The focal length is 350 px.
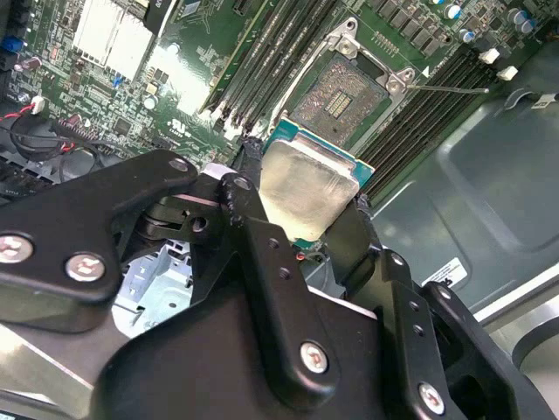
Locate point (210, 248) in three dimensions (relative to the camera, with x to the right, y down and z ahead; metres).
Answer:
(-0.021, 0.013, 0.109)

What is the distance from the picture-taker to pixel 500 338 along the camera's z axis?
34.4 cm

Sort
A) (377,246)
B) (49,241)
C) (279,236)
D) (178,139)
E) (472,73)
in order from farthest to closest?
(178,139) → (472,73) → (377,246) → (279,236) → (49,241)

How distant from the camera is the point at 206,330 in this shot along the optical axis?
0.211 ft

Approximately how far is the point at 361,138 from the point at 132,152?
0.192m

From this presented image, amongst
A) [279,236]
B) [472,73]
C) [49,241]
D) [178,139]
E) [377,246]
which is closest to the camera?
[49,241]

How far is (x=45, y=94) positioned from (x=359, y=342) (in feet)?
0.972

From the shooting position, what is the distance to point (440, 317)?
4.09 inches

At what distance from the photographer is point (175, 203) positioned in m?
0.099

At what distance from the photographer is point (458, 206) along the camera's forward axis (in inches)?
9.41

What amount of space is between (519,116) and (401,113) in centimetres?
7.8

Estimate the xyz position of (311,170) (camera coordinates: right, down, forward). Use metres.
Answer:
(0.013, -0.015, 0.139)

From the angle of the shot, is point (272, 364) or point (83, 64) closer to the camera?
point (272, 364)

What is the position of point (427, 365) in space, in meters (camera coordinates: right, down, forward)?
(0.033, 0.034, 0.075)

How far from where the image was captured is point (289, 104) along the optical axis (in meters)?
0.265

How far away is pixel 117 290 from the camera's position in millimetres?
63

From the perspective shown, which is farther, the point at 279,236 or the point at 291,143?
the point at 291,143

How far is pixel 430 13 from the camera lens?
229 mm

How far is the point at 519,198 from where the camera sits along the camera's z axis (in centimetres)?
20.4

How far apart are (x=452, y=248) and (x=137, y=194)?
20.7cm

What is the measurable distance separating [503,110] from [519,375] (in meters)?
0.224

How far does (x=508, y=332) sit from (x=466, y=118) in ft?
0.705

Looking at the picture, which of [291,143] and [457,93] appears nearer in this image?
[291,143]
